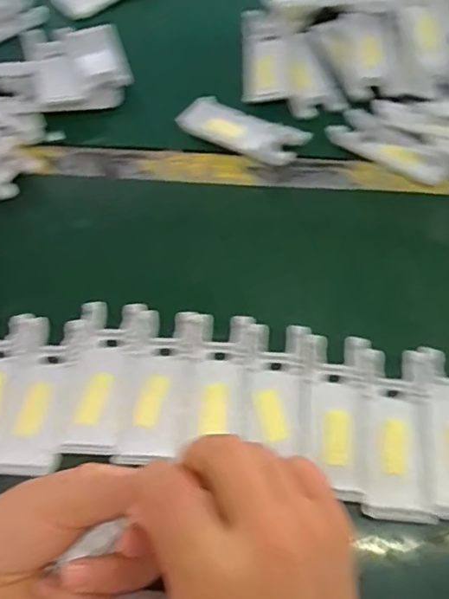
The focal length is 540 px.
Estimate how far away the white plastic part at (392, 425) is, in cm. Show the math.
Edge pixels: (381, 351), (385, 519)
Actual span ≈ 10.8 cm
Apparent span = √((385 − 381)² + (519 − 351)²) = 168 px
Distance from the camera = focal length × actual span ÷ apparent span = 540 × 10.8 ÷ 168 = 34.7 cm
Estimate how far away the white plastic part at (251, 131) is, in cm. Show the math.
Edge pixels: (179, 113), (296, 157)
Actual span ≈ 10.9 cm
Apparent span = √((296 − 179)² + (157 − 113)²) = 125 px
Distance from the camera = focal length × actual span ÷ apparent span = 540 × 10.9 ÷ 125 = 47.1 cm
